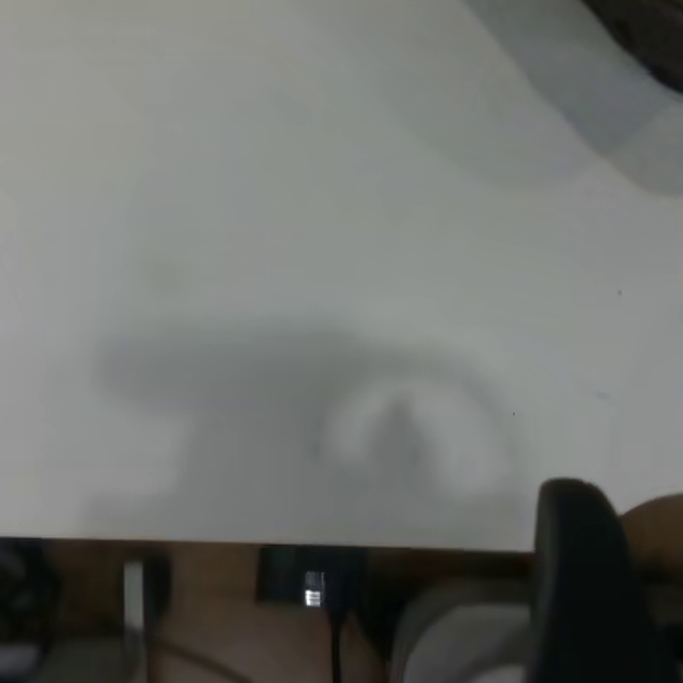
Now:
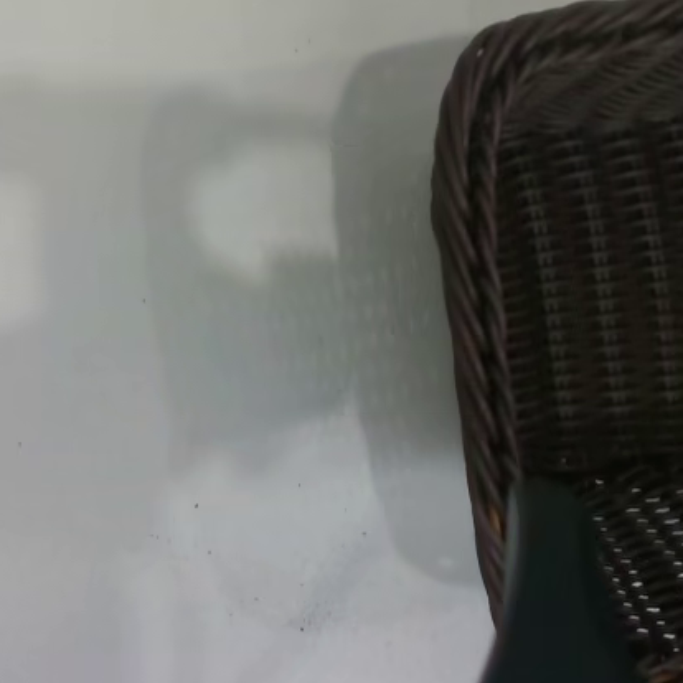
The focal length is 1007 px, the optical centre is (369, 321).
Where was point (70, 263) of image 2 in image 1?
out of view
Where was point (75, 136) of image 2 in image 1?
out of view
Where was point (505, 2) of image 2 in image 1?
out of view
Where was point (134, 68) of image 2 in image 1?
out of view
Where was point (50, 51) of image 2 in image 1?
out of view
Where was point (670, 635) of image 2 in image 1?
out of view
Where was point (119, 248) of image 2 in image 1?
out of view
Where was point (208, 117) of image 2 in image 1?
out of view
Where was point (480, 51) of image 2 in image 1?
out of view
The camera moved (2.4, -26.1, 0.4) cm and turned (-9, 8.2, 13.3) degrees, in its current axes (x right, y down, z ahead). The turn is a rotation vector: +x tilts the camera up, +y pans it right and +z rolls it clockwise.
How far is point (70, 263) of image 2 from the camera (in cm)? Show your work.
In image 1: out of view, so can't triangulate
Depth by eye ≈ 34.1 cm
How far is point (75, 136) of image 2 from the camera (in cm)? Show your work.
In image 1: out of view, so can't triangulate
Depth by eye ≈ 33.7 cm
